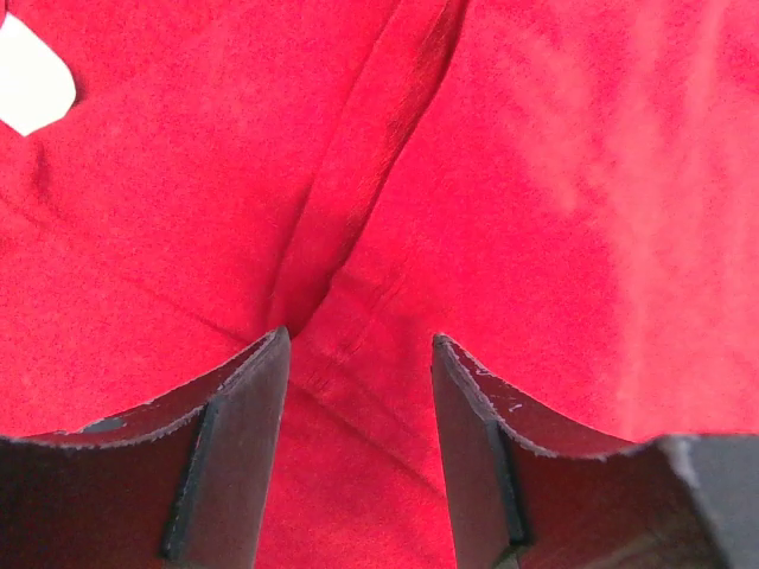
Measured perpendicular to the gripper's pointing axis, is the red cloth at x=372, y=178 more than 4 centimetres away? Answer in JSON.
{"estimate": false}
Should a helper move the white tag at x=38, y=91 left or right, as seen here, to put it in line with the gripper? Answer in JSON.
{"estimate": "right"}
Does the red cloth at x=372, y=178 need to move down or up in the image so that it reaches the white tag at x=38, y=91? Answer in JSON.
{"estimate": "up"}
